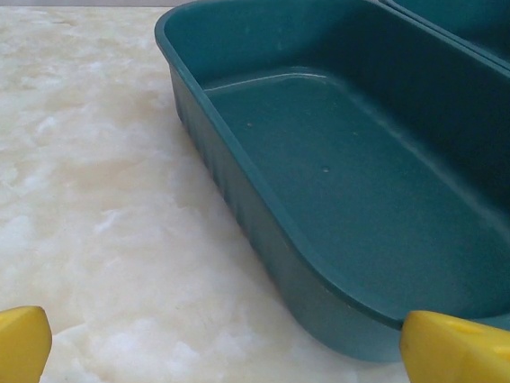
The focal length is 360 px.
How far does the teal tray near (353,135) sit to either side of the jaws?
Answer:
right by 0.089 m
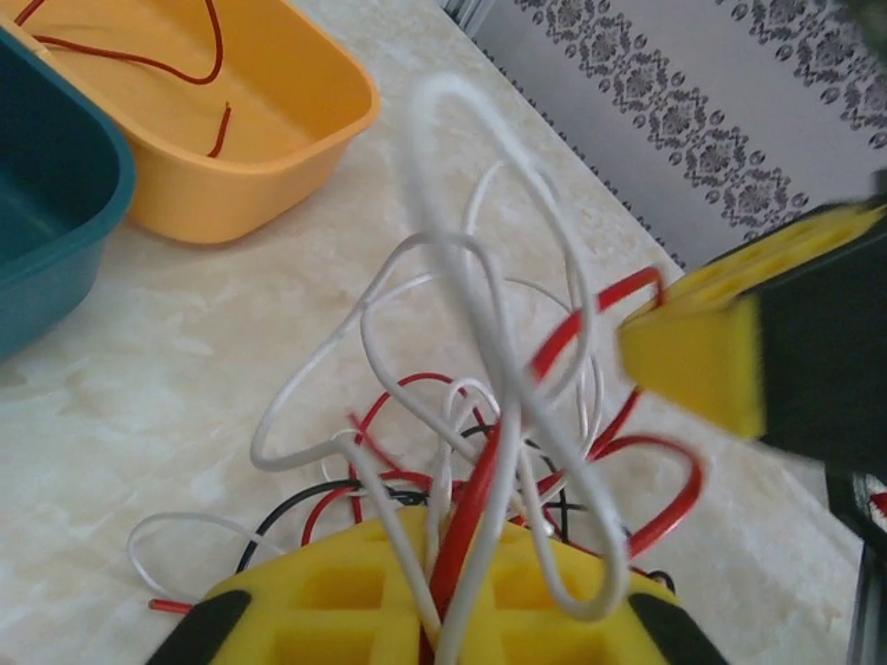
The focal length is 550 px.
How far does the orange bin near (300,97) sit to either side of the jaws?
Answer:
left by 0.089 m
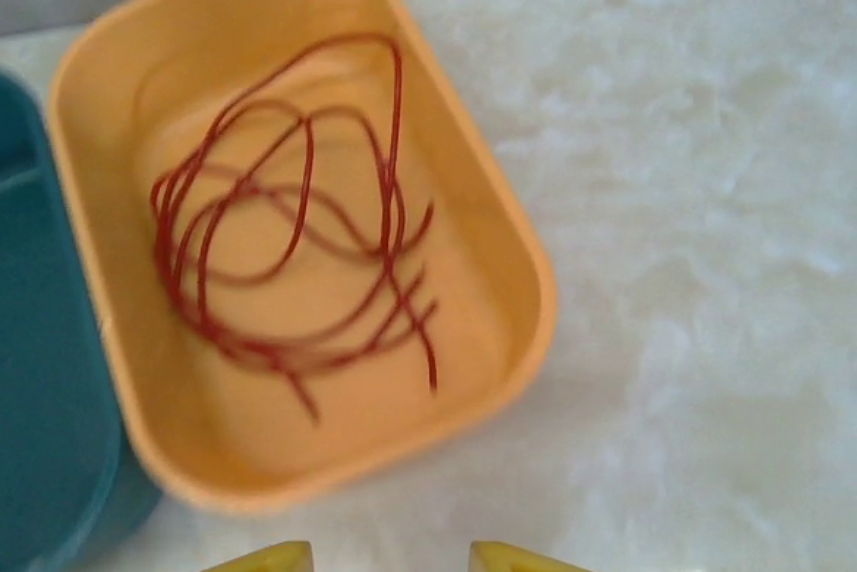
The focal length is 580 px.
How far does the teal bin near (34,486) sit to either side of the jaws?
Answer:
left by 0.169 m
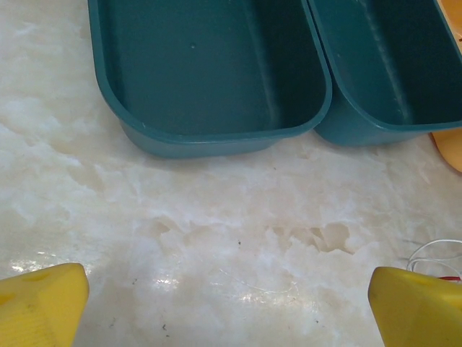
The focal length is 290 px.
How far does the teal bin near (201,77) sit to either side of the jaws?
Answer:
left by 0.025 m
